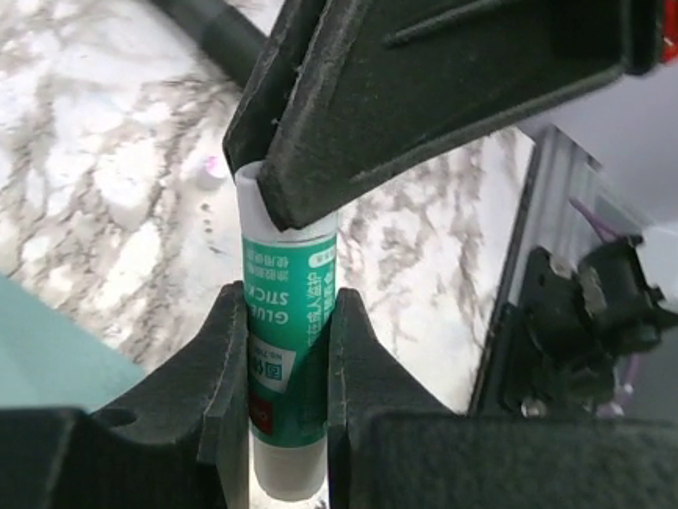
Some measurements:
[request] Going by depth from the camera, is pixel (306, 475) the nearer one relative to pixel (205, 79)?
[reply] yep
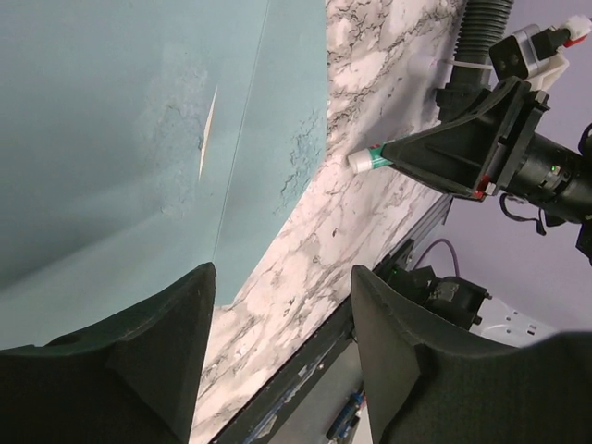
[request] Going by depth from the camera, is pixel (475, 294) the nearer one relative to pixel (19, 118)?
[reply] nope
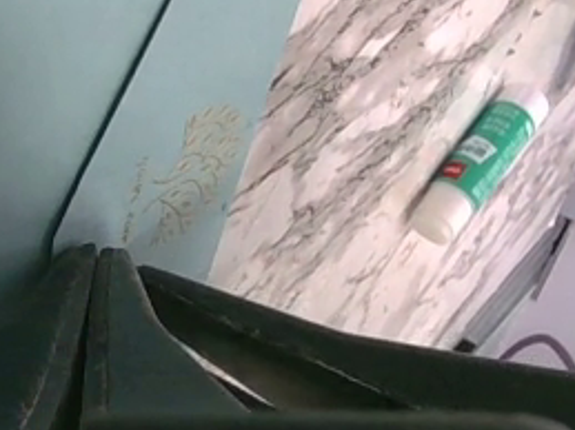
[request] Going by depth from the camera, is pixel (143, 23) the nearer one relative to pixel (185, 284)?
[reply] yep
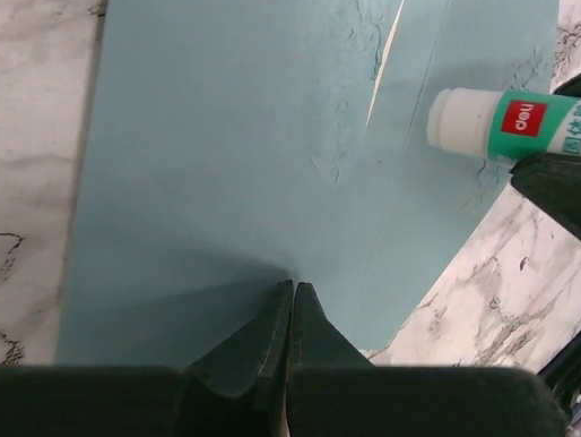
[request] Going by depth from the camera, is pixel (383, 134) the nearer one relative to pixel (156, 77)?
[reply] nope
